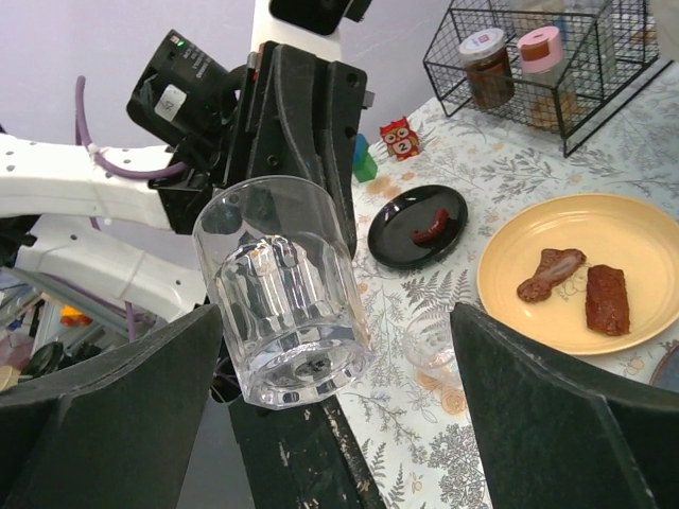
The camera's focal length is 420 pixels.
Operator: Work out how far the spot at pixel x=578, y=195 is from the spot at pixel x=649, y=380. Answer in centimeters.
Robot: about 21.1 cm
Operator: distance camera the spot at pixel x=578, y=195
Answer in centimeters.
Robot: about 47.2 cm
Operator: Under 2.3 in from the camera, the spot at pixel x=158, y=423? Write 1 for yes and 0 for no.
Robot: 0
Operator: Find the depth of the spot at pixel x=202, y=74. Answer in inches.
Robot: about 10.4 in
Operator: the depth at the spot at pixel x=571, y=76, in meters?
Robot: about 0.503 m
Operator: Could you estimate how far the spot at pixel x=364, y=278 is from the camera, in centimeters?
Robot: about 60.9 cm
